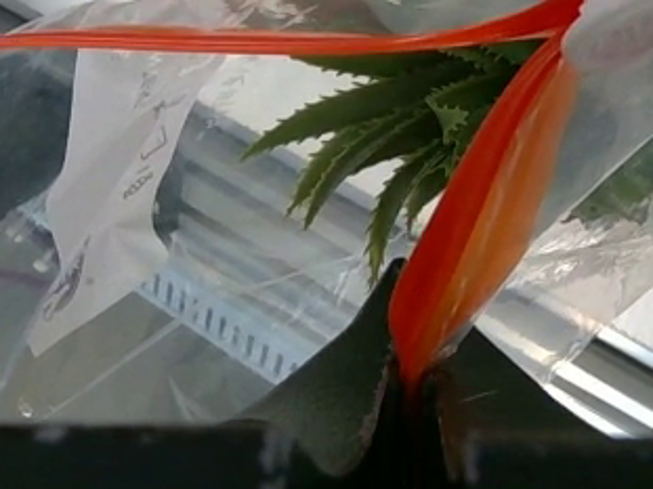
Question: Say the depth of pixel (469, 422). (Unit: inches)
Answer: 3.6

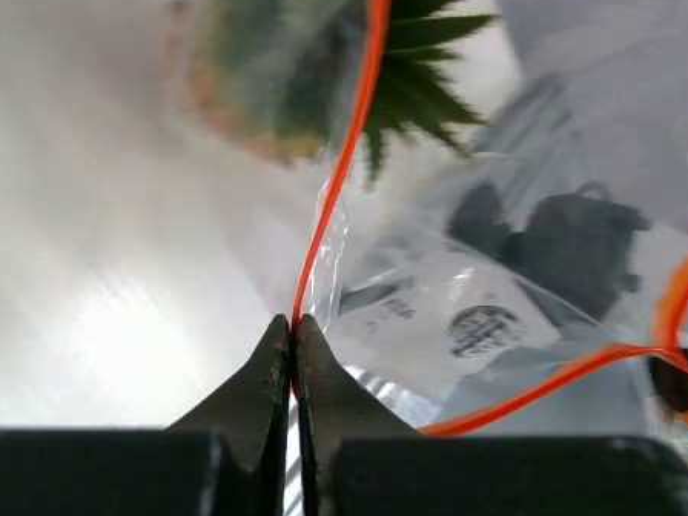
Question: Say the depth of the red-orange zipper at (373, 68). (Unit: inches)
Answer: 10.4

